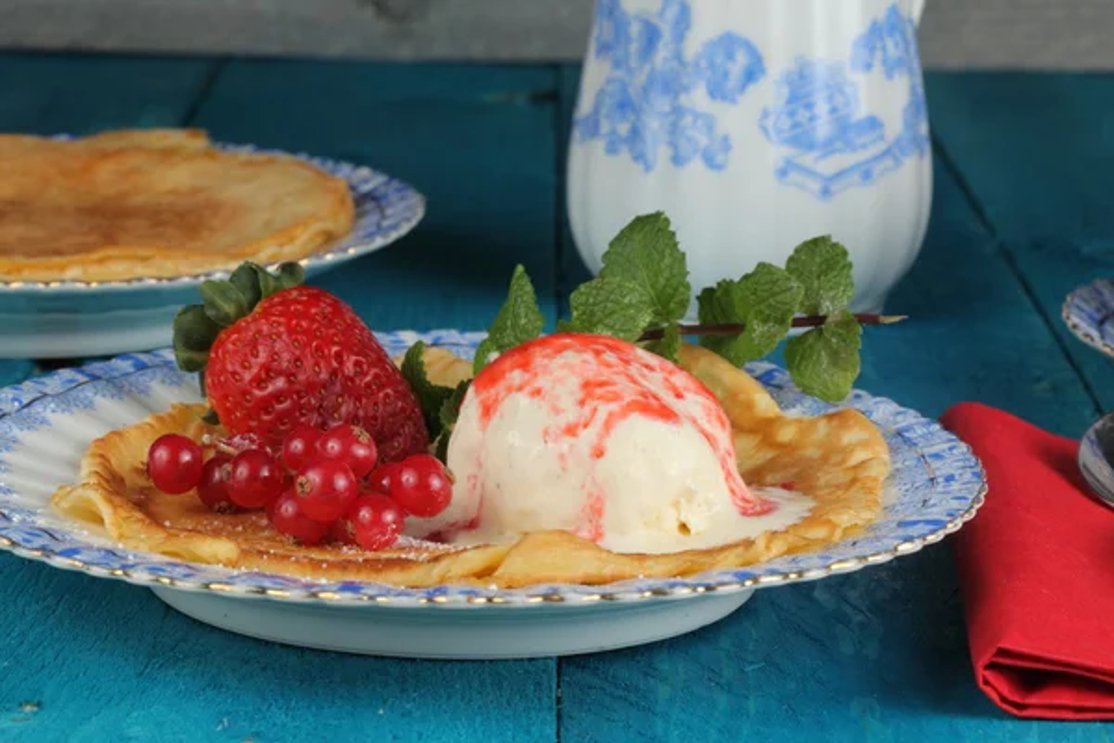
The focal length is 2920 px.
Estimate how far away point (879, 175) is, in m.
0.79
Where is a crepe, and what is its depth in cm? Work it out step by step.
Location: (528, 561)
Edges: (60, 509), (884, 480)
Size in pixels = √((884 - 60)² + (509 - 480)²) = 825 px
Actual size ≈ 16.6 cm
Depth = focal length × actual size / size in pixels = 2920 × 16.6 / 825 = 58.8 cm
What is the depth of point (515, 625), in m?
0.56
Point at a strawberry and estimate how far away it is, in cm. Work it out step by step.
Location: (294, 363)
Edges: (182, 309), (426, 431)
Size in pixels = √((426 - 182)² + (431 - 309)²) = 273 px
Actual size ≈ 5.8 cm
Depth = focal length × actual size / size in pixels = 2920 × 5.8 / 273 = 62.0 cm
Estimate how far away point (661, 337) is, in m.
0.66
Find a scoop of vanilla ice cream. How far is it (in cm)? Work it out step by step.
Location: (593, 454)
Edges: (452, 439), (771, 506)
Size in pixels = √((771 - 452)² + (506 - 439)²) = 326 px
Actual size ≈ 6.6 cm
Depth = focal length × actual size / size in pixels = 2920 × 6.6 / 326 = 59.1 cm
